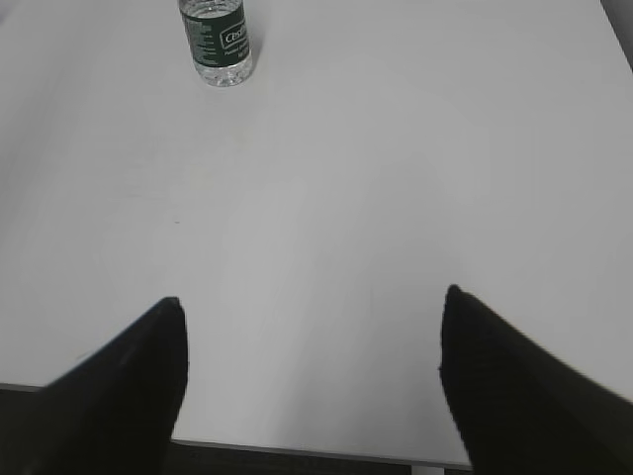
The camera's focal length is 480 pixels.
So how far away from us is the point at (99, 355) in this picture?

About 9.0 centimeters from the camera.

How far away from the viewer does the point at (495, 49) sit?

About 54.3 centimeters from the camera.

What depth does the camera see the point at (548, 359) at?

8.7 centimeters from the camera.

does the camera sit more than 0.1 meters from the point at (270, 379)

yes

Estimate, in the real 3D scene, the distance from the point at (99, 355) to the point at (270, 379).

Just about 25.9 centimeters.

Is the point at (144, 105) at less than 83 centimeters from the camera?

yes

